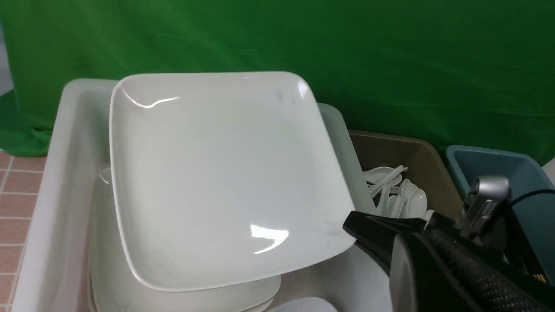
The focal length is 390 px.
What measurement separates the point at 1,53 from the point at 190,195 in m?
0.541

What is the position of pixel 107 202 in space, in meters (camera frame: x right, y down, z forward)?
(-0.237, 0.058, 0.542)

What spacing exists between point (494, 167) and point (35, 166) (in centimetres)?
86.5

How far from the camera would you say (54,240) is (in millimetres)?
398

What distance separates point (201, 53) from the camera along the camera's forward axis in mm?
547

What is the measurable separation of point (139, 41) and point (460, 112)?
54.0 cm

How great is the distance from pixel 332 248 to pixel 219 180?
0.135m

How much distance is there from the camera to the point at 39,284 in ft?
1.190

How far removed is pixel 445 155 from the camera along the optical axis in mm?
761

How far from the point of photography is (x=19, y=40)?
20.23 inches

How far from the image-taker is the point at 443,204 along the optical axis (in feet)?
2.271

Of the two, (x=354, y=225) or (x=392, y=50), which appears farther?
(x=392, y=50)

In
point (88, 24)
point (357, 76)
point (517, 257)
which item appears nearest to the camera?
point (88, 24)

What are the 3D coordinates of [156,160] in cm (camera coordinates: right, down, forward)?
(-12.6, 0.0, 40.4)

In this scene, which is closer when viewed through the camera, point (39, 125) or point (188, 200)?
point (188, 200)

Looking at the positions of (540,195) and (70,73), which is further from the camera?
(540,195)

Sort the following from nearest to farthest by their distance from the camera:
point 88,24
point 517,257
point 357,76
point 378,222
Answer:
1. point 378,222
2. point 88,24
3. point 357,76
4. point 517,257

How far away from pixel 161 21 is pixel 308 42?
19.9 centimetres

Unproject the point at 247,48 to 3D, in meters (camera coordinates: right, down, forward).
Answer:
(-0.045, -0.157, 0.548)

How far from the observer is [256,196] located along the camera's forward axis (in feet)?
1.349

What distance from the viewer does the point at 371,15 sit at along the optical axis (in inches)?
20.76

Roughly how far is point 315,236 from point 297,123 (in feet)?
0.449

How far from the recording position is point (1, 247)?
56.8 centimetres
